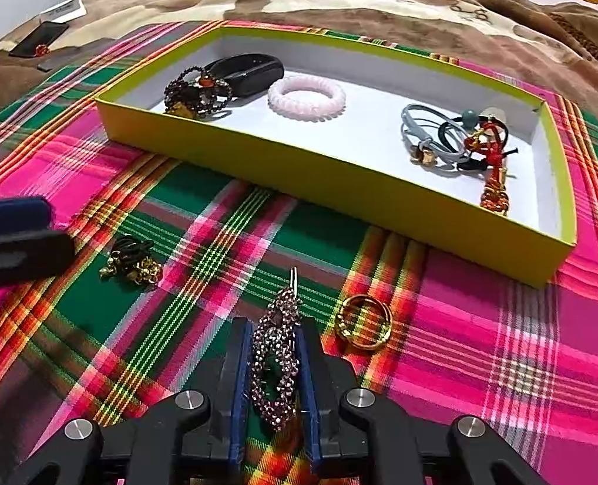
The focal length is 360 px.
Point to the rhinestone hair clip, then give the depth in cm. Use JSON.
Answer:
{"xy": [275, 356], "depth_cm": 11.9}

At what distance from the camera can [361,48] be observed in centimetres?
25.0

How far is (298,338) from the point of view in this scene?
0.380 ft

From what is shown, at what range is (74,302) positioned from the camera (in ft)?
0.46

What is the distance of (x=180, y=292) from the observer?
0.15 metres

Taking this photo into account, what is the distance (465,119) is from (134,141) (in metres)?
0.22

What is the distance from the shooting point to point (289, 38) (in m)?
0.27

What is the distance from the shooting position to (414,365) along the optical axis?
127mm

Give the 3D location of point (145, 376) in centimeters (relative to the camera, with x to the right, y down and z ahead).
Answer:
(-5.7, 5.1, 12.1)

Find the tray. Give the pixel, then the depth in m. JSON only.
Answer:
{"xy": [331, 192], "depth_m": 0.167}

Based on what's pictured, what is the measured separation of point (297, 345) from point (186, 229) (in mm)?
86

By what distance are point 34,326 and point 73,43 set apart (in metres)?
0.71

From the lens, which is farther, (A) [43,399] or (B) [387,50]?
(B) [387,50]

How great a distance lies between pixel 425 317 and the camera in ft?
0.46

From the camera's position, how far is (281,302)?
0.13 metres

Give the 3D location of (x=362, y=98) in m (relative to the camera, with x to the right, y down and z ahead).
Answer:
(0.047, -0.104, 0.245)

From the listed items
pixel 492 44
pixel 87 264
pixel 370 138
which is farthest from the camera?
pixel 492 44

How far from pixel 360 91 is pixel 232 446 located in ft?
0.82

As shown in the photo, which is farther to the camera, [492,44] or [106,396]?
[492,44]
